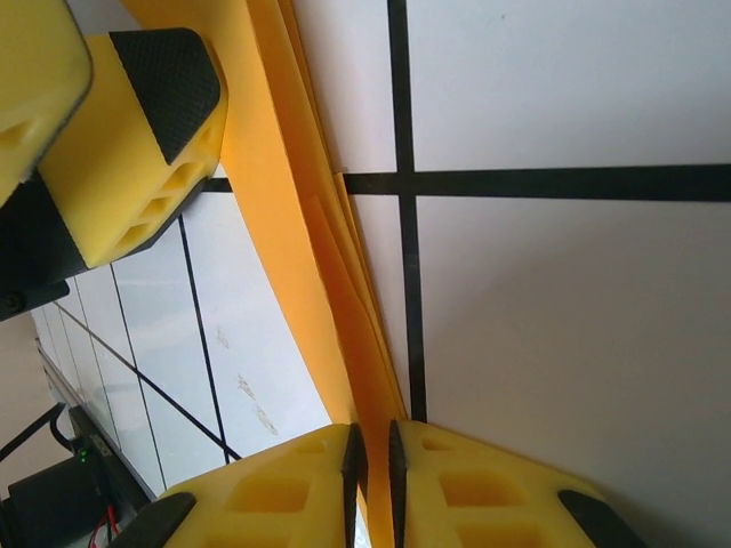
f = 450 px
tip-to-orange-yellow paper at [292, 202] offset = 1.6 cm left, 4.6 cm up and 1.8 cm forward
